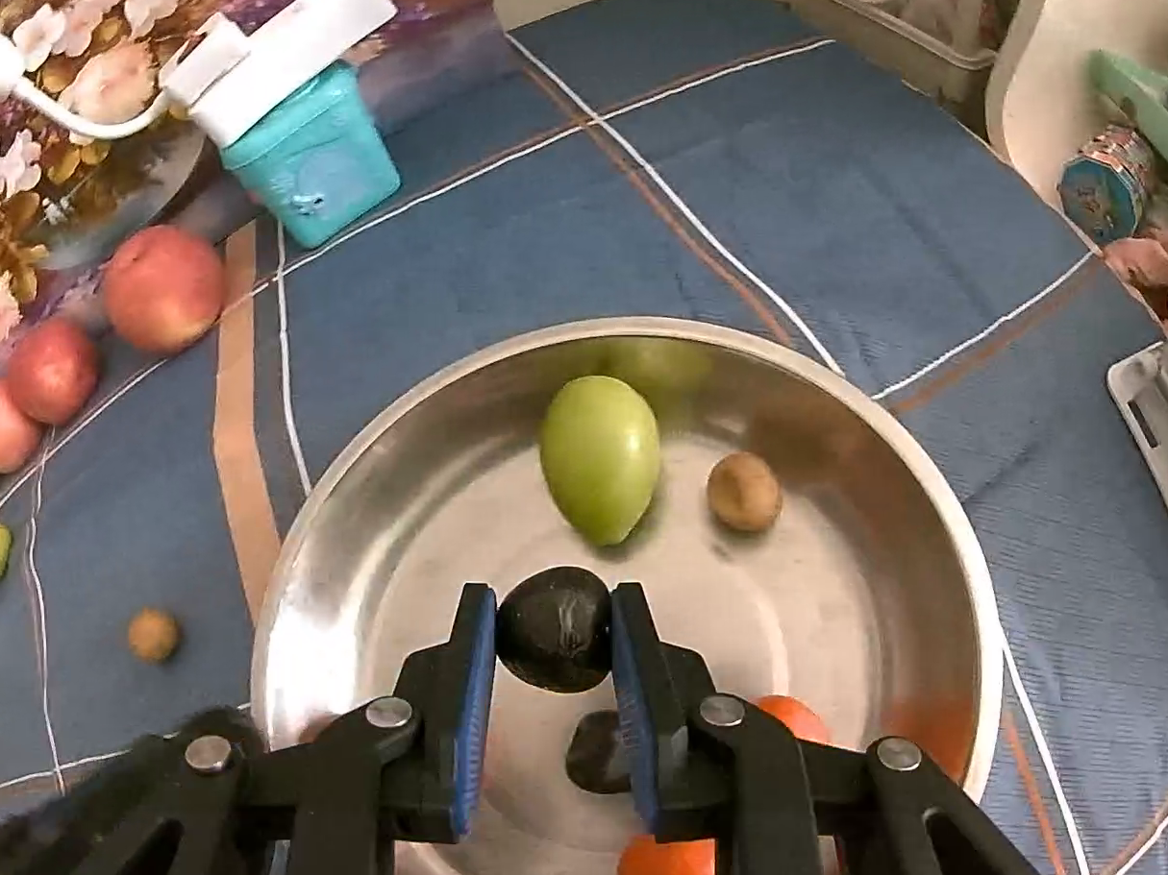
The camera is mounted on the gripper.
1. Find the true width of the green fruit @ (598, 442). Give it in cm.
3.7 centimetres
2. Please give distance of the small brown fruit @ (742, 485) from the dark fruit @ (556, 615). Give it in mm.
84 millimetres
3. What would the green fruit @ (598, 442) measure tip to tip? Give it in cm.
5.3 centimetres
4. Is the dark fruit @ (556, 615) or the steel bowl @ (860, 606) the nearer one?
The dark fruit
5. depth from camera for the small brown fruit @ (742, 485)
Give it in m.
0.170 metres
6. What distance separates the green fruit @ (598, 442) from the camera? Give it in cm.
17.7 centimetres
